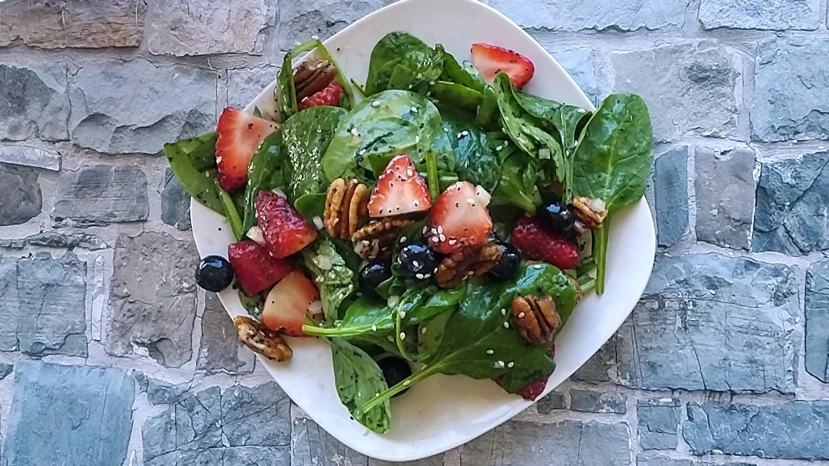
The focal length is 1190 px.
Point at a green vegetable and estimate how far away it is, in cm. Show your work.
Position in the image: (614, 164)
Edge pixels: (596, 291), (626, 93)
Size in the image = √((626 − 596)² + (291 − 93)²) = 200 px
True size ≈ 10.4 cm
Depth = focal length × true size / size in the image = 1190 × 10.4 / 200 = 61.9 cm
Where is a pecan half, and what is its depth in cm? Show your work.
Position in the image: (467, 264)
Edge pixels: (434, 278), (501, 248)
Size in the image = √((501 − 434)² + (278 − 248)²) = 73 px
True size ≈ 3.7 cm
Depth = focal length × true size / size in the image = 1190 × 3.7 / 73 = 60.3 cm
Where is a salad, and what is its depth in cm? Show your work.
Position in the image: (416, 215)
Edge pixels: (191, 195), (642, 195)
Size in the image = 642 − 191 = 451 px
True size ≈ 23.3 cm
Depth = focal length × true size / size in the image = 1190 × 23.3 / 451 = 61.5 cm
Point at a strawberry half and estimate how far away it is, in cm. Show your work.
Position in the image: (238, 145)
Edge pixels: (225, 190), (247, 113)
Size in the image = √((247 − 225)² + (190 − 113)²) = 80 px
True size ≈ 4.3 cm
Depth = focal length × true size / size in the image = 1190 × 4.3 / 80 = 64.0 cm
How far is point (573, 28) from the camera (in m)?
0.66
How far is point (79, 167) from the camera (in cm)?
69.2
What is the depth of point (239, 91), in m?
0.68
